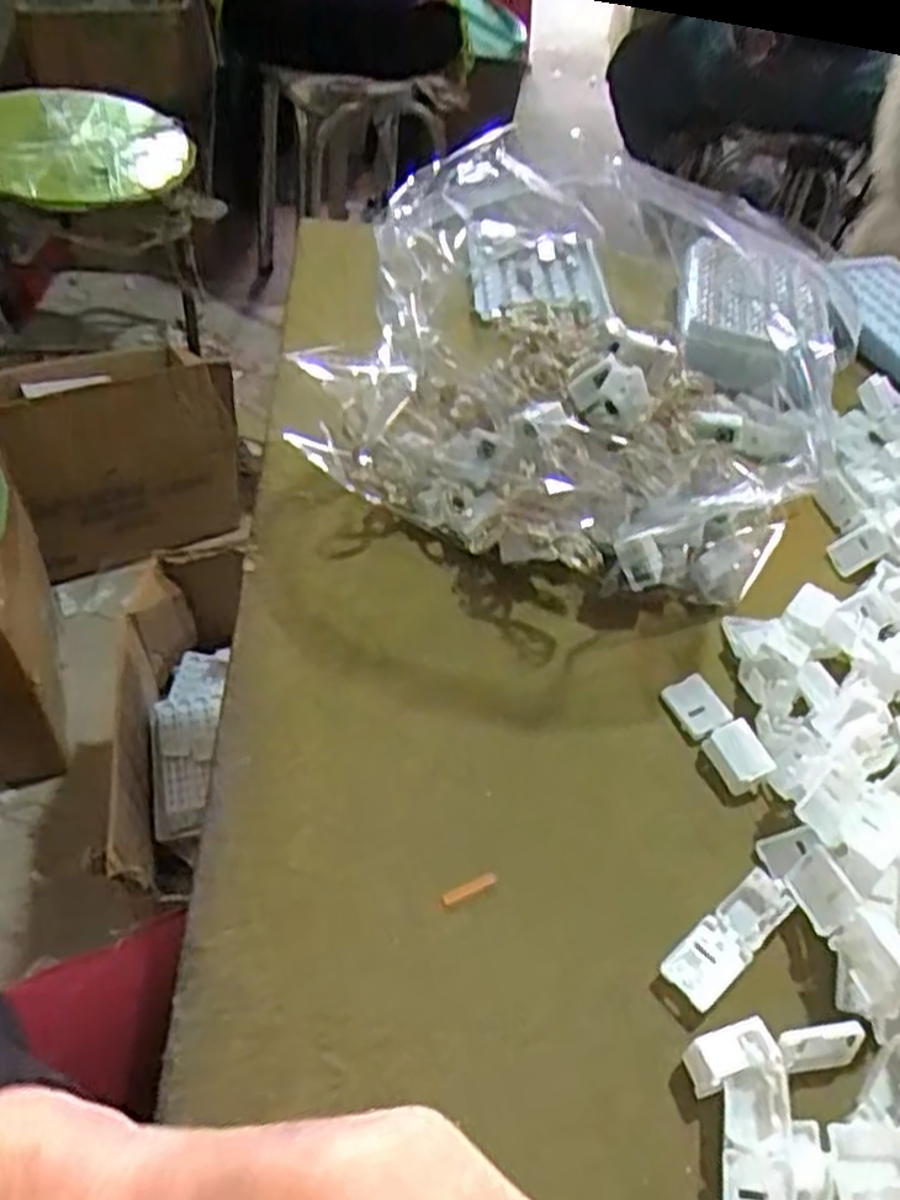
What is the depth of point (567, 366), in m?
0.365
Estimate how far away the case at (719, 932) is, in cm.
31.3
